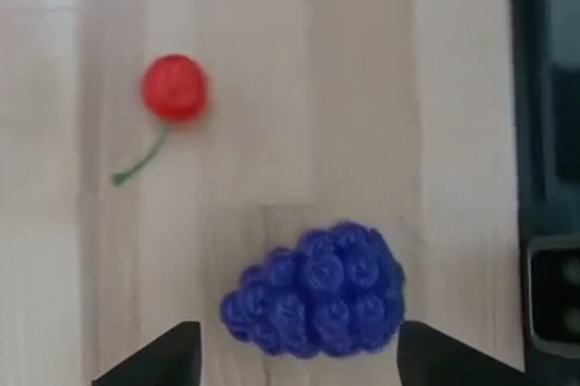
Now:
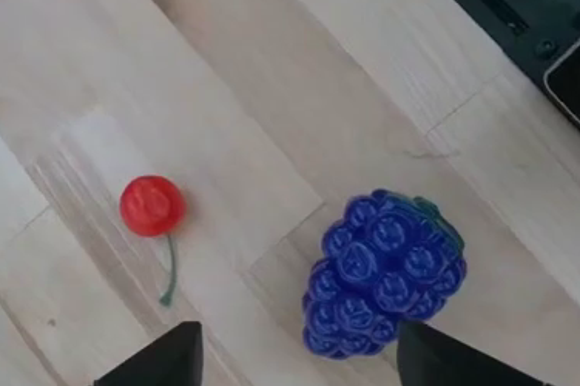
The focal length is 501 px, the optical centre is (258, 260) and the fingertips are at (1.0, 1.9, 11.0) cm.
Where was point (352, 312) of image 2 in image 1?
[287, 309]
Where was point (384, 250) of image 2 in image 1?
[351, 280]
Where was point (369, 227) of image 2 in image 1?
[354, 254]
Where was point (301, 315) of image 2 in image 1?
[234, 282]
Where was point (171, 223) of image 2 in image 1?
[182, 117]
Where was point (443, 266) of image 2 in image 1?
[383, 326]
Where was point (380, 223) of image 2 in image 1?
[364, 256]
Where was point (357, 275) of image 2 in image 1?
[317, 283]
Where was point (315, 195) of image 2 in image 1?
[308, 193]
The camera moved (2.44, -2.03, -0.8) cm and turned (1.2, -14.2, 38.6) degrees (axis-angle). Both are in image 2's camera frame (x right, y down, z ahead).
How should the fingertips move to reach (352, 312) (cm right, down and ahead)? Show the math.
Match in image 1: (287, 309)
Lens distortion: small
Corrected for the turn = (287, 309) rotated by (-1.2, 14.2, -38.6) degrees = (436, 249)
Shift in x = 436 - 352 = 84 px
Pixels from centre = 436 - 258 = 178 px
Depth = (focal length · move right - pixels from centre · move ahead) / shift = (501 · 2.44 - 178 · (-0.8)) / 84 = (1222.44 - (-142.4)) / 84 = 1364.84 / 84 = 16.2 cm
Right of the camera = (x - centre x) · depth / focal length = (352 - 258) · 16.2 / 501 = 3.0 cm
Down from the camera = (y - centre y) · depth / focal length = (312 - 260) · 16.2 / 501 = 1.7 cm
From the fingertips = (right, down, depth) - fingertips = (3.0, 1.7, 16.2) - (1.0, 1.9, 11.0) = (2.0, -0.2, 5.2) cm
Is that point where the fingertips would close? no
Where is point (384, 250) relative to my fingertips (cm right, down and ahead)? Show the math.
Match in image 1: (351, 280)
Lens distortion: small
Corrected for the turn = (351, 280) rotated by (-1.2, 14.2, -38.6) degrees = (474, 182)
Shift in x = 474 - 384 = 90 px
Pixels from centre = 474 - 258 = 216 px
Depth = (focal length · move right - pixels from centre · move ahead) / shift = (501 · 2.44 - 216 · (-0.8)) / 90 = (1222.44 - (-172.8)) / 90 = 1395.24 / 90 = 15.5 cm
Right of the camera = (x - centre x) · depth / focal length = (384 - 258) · 15.5 / 501 = 3.9 cm
Down from the camera = (y - centre y) · depth / focal length = (250 - 260) · 15.5 / 501 = -0.3 cm
From the fingertips = (right, down, depth) - fingertips = (3.9, -0.3, 15.5) - (1.0, 1.9, 11.0) = (2.9, -2.2, 4.5) cm
Is that point where the fingertips would close? no
